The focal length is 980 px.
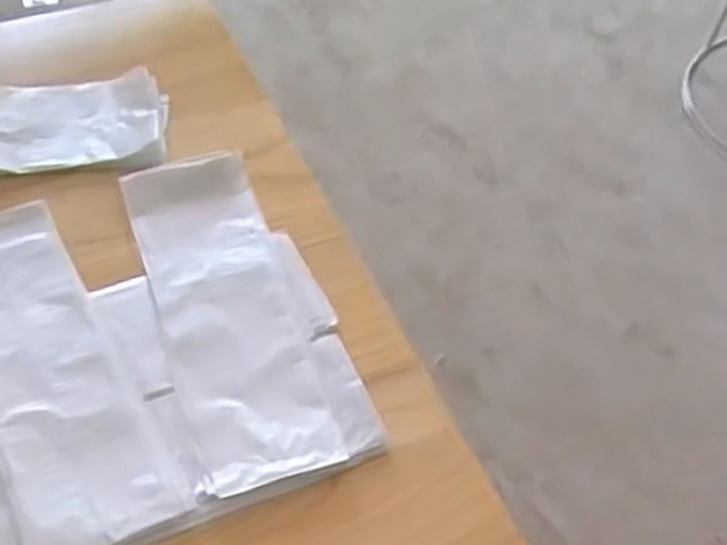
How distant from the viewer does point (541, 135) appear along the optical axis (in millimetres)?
1371

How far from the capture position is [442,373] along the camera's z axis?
44.05 inches

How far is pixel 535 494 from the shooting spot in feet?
3.455

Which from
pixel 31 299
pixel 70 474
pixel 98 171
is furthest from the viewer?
pixel 98 171

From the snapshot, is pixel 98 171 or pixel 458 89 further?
pixel 458 89

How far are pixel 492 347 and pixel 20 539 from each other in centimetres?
73.1

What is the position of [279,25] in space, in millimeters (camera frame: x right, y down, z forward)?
(-125, -369, 1461)

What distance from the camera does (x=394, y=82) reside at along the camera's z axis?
1.418 metres

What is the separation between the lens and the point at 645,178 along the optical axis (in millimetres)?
1312

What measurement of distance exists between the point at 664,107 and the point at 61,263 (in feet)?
3.290

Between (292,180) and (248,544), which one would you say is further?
(292,180)

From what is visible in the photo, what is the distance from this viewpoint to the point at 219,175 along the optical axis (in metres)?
0.660

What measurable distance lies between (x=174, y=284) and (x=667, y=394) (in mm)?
711

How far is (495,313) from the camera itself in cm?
117.6

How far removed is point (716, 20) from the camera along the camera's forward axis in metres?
1.443

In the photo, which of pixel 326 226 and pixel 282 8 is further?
pixel 282 8

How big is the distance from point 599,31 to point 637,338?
0.583 meters

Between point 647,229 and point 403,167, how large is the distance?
12.76 inches

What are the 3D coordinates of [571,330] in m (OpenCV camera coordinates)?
(0.249, 0.070, 1.183)

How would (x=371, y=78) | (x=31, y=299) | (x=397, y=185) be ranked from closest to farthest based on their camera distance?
(x=31, y=299)
(x=397, y=185)
(x=371, y=78)

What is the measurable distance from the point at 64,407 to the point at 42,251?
4.72 inches

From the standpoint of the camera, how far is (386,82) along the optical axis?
141.7 cm

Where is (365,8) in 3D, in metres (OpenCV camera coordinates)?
(0.002, -0.401, 1.486)
